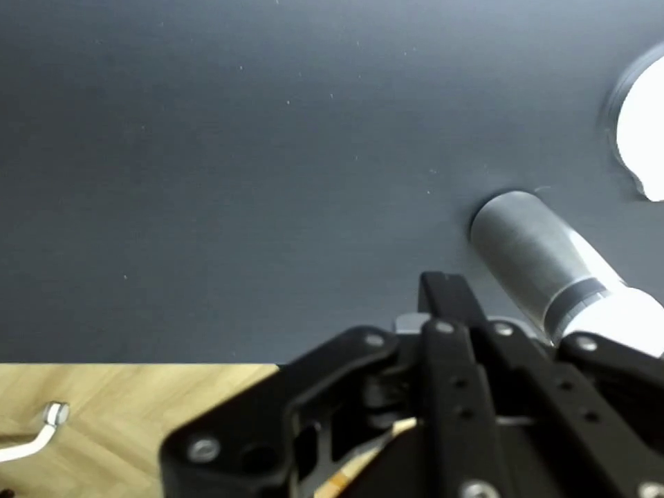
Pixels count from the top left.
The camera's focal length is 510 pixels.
**In this picture, how far from the camera is the spot at pixel [463, 46]?**
503 millimetres

**Estimate the extra distance from the camera to the spot at pixel [95, 211] compared with the flask at [524, 243].**
80 millimetres

**Which is farther from the spot the photo was taken from, the spot at pixel [148, 420] or the spot at pixel [245, 416]?**
the spot at pixel [148, 420]

**Is it the spot at pixel [95, 331] or the spot at pixel [105, 22] that's farther from the camera?**
the spot at pixel [95, 331]

**distance from camera to the spot at pixel [141, 161]?**
539 millimetres

**What's the 3D distance the spot at pixel [95, 211] to the flask at [524, 243]?**
449 millimetres

**What distance is there between the spot at pixel [141, 161] and the spot at pixel [245, 416]?**
496 millimetres

